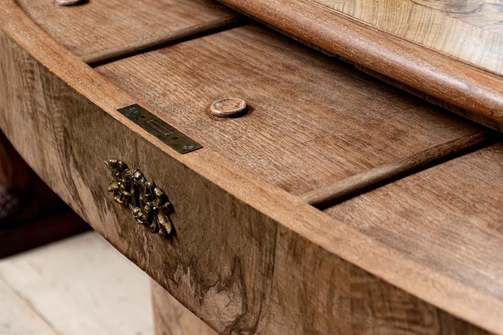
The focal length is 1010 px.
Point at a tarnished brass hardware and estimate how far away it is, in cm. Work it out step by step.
Location: (159, 129)
Endpoints: (122, 107), (196, 149)
Span in the image = sqrt((196 - 122)^2 + (149 - 107)^2) = 85 px
Physical span ≈ 5.7 cm
Distance from the camera = focal length * physical span / span in the image = 1010 * 5.7 / 85 = 67.7 cm
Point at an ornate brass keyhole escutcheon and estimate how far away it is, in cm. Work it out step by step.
Location: (139, 197)
Endpoints: (107, 161), (170, 234)
Span in the image = sqrt((170 - 107)^2 + (234 - 161)^2) = 96 px
Physical span ≈ 6.6 cm
Distance from the camera = focal length * physical span / span in the image = 1010 * 6.6 / 96 = 69.4 cm
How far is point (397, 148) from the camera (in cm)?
67.2
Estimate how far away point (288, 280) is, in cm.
60.5
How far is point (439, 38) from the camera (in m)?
0.709
